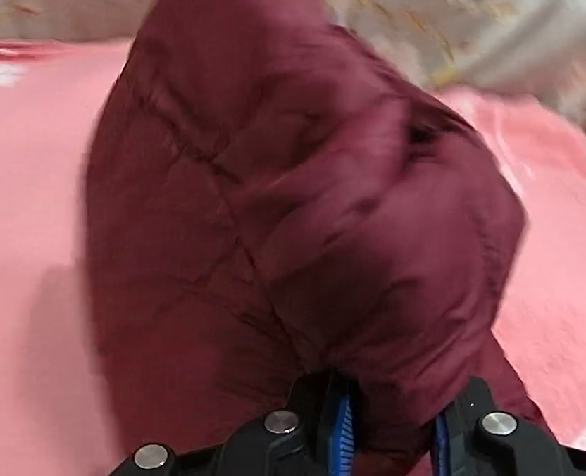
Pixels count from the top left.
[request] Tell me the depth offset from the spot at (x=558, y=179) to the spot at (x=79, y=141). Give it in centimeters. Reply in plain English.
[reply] Something like -18.1 centimeters.
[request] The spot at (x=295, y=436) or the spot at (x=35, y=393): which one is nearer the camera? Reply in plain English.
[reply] Going with the spot at (x=295, y=436).
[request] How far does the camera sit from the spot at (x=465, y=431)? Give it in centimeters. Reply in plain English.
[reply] 7.4 centimeters from the camera.
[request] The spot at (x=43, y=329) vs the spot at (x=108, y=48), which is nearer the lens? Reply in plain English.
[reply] I'd say the spot at (x=43, y=329).
